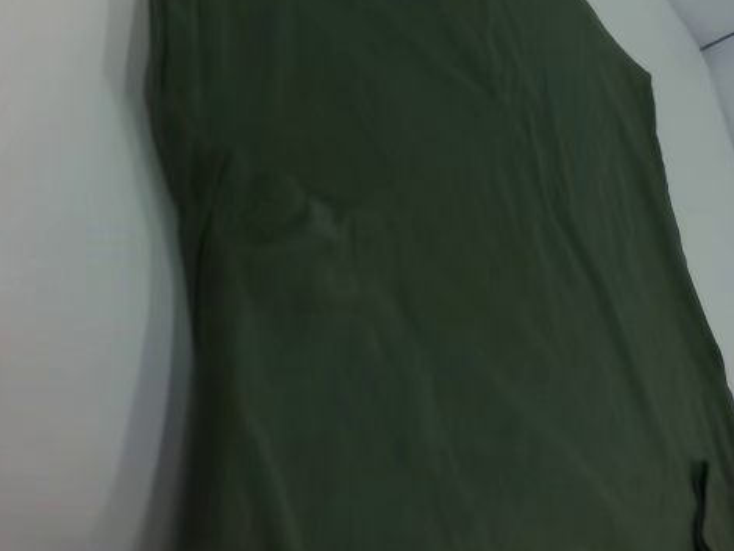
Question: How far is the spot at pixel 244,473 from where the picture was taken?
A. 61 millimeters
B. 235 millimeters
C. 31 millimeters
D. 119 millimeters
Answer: B.

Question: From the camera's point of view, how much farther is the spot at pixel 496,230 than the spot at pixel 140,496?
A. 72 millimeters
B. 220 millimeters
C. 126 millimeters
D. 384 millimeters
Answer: B.

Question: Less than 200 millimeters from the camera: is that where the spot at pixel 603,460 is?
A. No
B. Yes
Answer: A.

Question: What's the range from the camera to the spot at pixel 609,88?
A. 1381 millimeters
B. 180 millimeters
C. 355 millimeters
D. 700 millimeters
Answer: D.

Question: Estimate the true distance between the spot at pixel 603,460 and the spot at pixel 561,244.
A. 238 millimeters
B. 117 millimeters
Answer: B.

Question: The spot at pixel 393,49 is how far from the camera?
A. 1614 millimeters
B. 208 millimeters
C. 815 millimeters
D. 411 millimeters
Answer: D.

